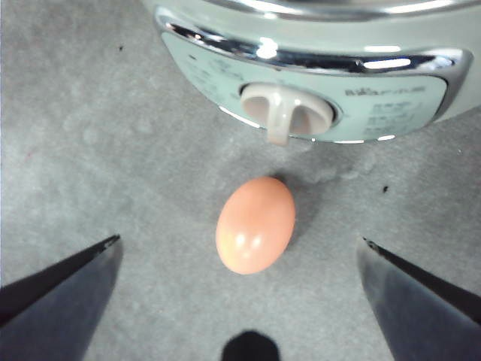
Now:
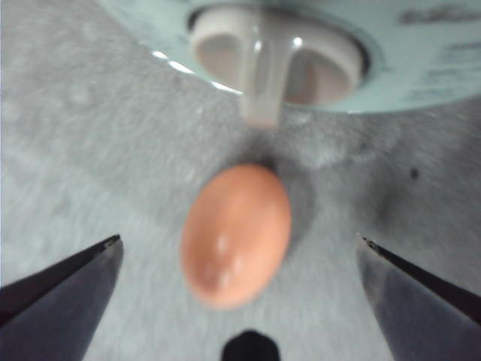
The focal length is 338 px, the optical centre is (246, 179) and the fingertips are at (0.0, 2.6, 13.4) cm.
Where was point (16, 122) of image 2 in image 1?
[94, 144]
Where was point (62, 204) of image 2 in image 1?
[125, 205]
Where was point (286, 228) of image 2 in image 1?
[291, 224]
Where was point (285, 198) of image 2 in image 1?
[291, 203]
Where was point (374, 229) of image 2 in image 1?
[356, 228]
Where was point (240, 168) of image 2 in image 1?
[261, 179]
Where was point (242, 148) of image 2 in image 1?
[261, 167]
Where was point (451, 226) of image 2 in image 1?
[412, 227]
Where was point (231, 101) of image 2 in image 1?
[254, 134]
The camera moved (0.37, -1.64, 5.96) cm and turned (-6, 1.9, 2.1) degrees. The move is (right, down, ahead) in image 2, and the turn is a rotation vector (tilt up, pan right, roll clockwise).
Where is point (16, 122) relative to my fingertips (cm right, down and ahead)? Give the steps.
Same point in image 1: (94, 144)
Lens distortion: small
Corrected for the turn = (94, 144) rotated by (6, -1.9, -2.1) degrees = (76, 113)
Shift in x = 76 - 16 = 60 px
Pixels from centre = 76 - 246 = -170 px
Depth = (focal length · move right - pixels from centre · move ahead) / shift = (338 · 0.37 - (-170) · 5.96) / 60 = (125.06 - (-1013.2)) / 60 = 1138.26 / 60 = 19.0 cm
Right of the camera = (x - centre x) · depth / focal length = (16 - 246) · 19.0 / 338 = -12.9 cm
Down from the camera = (y - centre y) · depth / focal length = (122 - 179) · 19.0 / 338 = -3.2 cm
From the fingertips = (right, down, depth) - fingertips = (-12.9, -3.2, 19.0) - (0.0, 2.6, 13.4) = (-12.9, -5.8, 5.6) cm
Between the fingers? no
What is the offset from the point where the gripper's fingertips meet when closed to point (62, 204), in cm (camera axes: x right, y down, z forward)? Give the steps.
Same point in image 1: (125, 205)
Lens distortion: small
Corrected for the turn = (125, 205) rotated by (6, -1.9, -2.1) degrees = (113, 174)
Shift in x = 113 - 62 = 51 px
Pixels from centre = 113 - 246 = -133 px
Depth = (focal length · move right - pixels from centre · move ahead) / shift = (338 · 0.37 - (-133) · 5.96) / 51 = (125.06 - (-792.68)) / 51 = 917.74 / 51 = 18.0 cm
Right of the camera = (x - centre x) · depth / focal length = (62 - 246) · 18.0 / 338 = -9.8 cm
Down from the camera = (y - centre y) · depth / focal length = (204 - 179) · 18.0 / 338 = 1.3 cm
From the fingertips = (right, down, depth) - fingertips = (-9.8, 1.3, 18.0) - (0.0, 2.6, 13.4) = (-9.8, -1.3, 4.6) cm
Between the fingers? no
